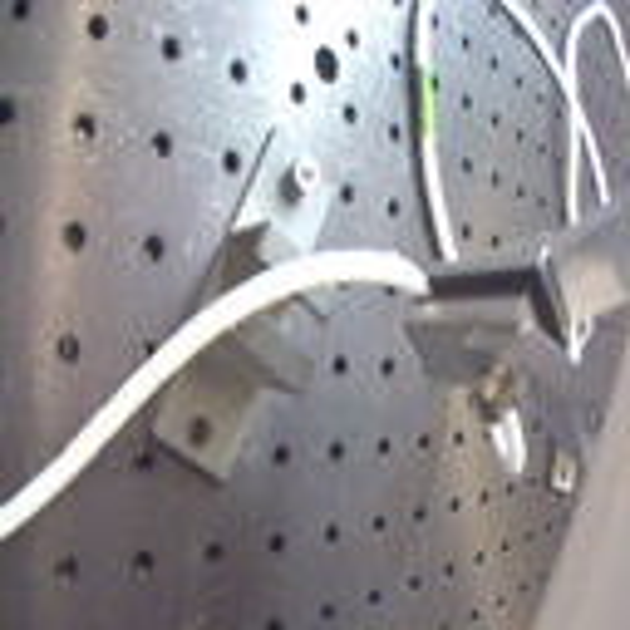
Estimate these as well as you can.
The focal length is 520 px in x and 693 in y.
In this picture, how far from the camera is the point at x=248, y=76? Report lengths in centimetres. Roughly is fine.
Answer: 17cm
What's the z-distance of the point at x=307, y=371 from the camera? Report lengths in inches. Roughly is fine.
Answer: 6in
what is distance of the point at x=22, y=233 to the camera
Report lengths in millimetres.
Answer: 123mm
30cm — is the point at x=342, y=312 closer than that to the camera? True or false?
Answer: true
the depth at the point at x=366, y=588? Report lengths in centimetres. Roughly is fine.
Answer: 20cm
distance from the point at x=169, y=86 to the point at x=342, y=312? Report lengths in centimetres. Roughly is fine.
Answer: 9cm
